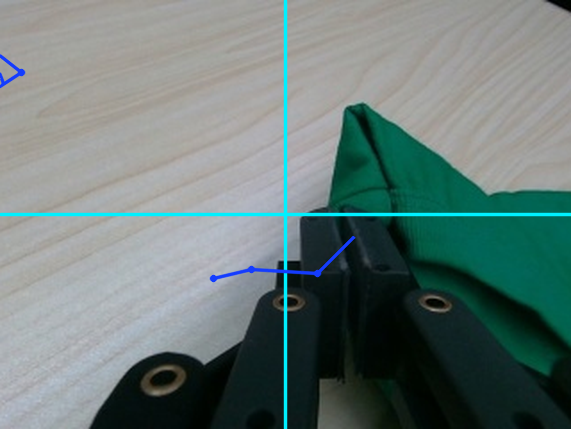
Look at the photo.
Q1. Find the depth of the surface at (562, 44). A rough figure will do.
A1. The estimated depth of the surface at (562, 44) from the camera is 29 centimeters.

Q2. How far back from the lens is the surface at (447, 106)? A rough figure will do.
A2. The camera sees the surface at (447, 106) at a depth of 21 centimeters.

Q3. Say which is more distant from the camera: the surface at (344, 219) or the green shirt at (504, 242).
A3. Between the surface at (344, 219) and the green shirt at (504, 242), the greater distance from the camera belongs to the green shirt at (504, 242).

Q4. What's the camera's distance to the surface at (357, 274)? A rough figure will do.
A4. The camera sees the surface at (357, 274) at a depth of 8 centimeters.

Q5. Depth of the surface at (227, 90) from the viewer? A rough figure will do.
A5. The distance from the camera to the surface at (227, 90) is 19 centimeters.

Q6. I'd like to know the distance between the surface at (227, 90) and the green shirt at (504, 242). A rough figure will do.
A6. Taking depth into account, the surface at (227, 90) and the green shirt at (504, 242) are 15 centimeters apart.

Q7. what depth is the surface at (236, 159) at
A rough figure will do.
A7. The surface at (236, 159) is at a depth of 17 centimeters.

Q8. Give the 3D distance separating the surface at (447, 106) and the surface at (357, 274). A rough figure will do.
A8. The surface at (447, 106) and the surface at (357, 274) sit about 17 centimeters from each other.

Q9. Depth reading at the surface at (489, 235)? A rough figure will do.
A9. The camera sees the surface at (489, 235) at a depth of 15 centimeters.

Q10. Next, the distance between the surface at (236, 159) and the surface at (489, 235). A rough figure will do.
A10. As the crow flies, the surface at (236, 159) to the surface at (489, 235) is 11 centimeters.

